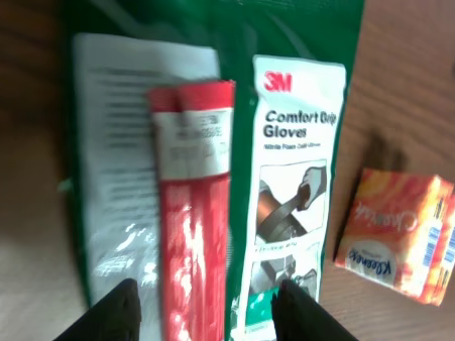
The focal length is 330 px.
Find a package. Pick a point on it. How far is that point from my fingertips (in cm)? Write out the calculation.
Where the fingertips would meet: at (200, 296), depth ≈ 9.5 cm
Package: at (393, 227), depth ≈ 20.0 cm
Ahead = object depth - fingertip depth = 20.0 - 9.5 = 10.5 cm
Right of the fingertips ≈ 11.7 cm
Down from the fingertips ≈ -0.5 cm
Total distance = √(ahead² + right² + down²) = √(10.5² + 11.7² + (-0.5)²) = 15.7 cm
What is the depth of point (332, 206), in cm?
22.6
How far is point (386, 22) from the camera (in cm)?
22.9
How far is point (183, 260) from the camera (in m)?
0.13
